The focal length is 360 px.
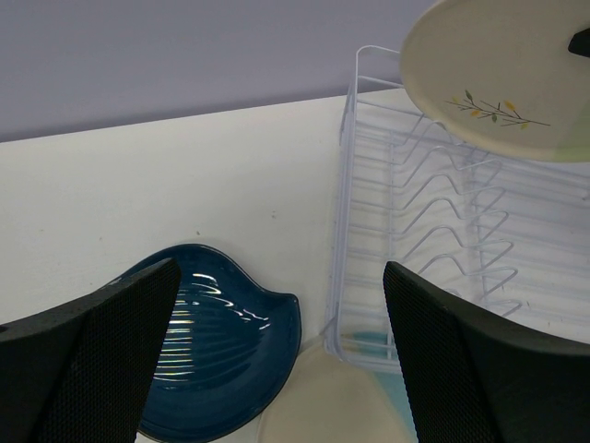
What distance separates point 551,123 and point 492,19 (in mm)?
103

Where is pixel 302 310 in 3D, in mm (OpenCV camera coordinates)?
(9, 86, 357)

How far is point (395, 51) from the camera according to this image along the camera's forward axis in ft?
1.520

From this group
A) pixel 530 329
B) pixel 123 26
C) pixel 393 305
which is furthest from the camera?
pixel 123 26

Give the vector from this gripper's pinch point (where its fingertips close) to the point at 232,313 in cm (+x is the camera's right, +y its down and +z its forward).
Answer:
(-5.0, 6.4, 17.9)

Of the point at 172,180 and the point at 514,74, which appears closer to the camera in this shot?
the point at 514,74

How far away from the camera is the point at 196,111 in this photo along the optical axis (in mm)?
435

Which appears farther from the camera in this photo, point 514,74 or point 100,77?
point 100,77

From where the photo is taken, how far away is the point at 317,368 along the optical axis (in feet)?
1.106

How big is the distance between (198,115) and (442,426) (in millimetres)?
408

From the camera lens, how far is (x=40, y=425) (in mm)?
72

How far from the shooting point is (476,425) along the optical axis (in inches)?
2.94

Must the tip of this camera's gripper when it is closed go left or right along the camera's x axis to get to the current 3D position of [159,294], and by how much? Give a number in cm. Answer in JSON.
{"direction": "left", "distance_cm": 4.2}

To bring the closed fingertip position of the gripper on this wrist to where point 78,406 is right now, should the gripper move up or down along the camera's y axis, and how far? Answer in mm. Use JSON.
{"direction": "down", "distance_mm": 24}

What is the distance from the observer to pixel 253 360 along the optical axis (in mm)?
312

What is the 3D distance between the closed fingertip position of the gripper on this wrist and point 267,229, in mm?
236

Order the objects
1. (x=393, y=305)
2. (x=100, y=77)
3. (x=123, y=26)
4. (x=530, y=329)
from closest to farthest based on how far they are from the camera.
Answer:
(x=530, y=329) → (x=393, y=305) → (x=123, y=26) → (x=100, y=77)

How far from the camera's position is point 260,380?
301 millimetres

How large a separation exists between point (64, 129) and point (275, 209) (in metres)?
0.247

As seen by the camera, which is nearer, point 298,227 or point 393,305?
point 393,305

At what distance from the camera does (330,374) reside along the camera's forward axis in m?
0.337

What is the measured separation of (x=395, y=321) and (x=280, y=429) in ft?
0.776

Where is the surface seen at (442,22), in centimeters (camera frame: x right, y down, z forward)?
(11.2, -15.2, 26.9)

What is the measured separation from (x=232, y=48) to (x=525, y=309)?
43.1 centimetres

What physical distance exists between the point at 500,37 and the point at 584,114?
93mm

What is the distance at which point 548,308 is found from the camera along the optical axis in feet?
1.344

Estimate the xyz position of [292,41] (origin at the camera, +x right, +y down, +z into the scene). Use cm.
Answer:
(-0.1, -20.1, 39.7)
